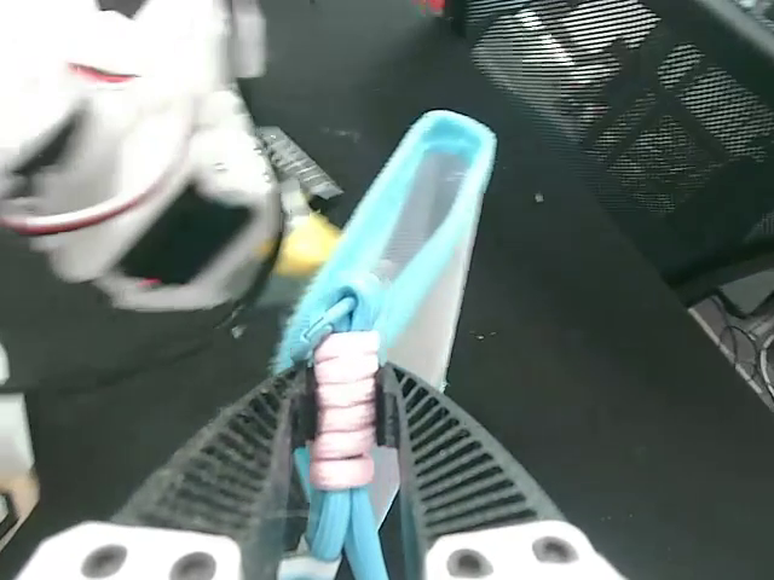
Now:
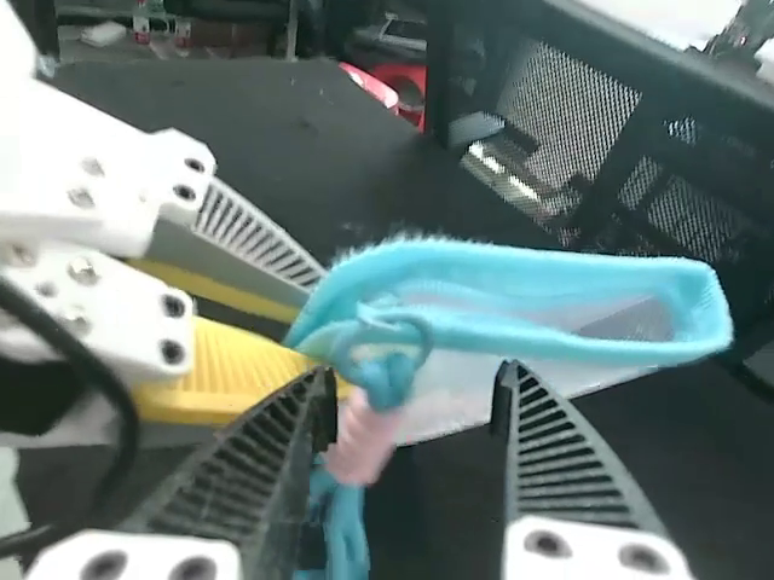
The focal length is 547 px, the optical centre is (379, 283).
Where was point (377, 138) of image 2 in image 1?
[387, 21]
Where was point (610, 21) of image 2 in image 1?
out of view
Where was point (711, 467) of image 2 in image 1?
[651, 390]
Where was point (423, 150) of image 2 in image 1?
[435, 38]
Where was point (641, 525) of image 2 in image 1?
on the gripper
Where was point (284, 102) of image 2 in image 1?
out of view
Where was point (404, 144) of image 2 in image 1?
[415, 30]
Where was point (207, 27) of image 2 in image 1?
out of view
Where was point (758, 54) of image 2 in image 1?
out of view
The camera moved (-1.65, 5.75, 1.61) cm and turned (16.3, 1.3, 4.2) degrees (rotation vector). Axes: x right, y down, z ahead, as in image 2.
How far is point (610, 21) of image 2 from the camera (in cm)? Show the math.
In image 1: out of view, so can't triangulate
Estimated depth ≈ 44.2 cm
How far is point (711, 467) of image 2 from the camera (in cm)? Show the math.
In image 1: (651, 390)
Lens distortion: small
Without the rotation = (651, 390) rotated by (-16.3, -1.3, -4.2) degrees = (675, 541)
Shift in y = 541 - 467 = 74 px
Pixels from centre = 541 - 283 = 258 px
Depth = (focal length × move down - pixels from centre × move ahead) / shift = (547 × 5.75 - 258 × 1.61) / 74 = (3145.25 - 415.38) / 74 = 2729.87 / 74 = 36.9 cm
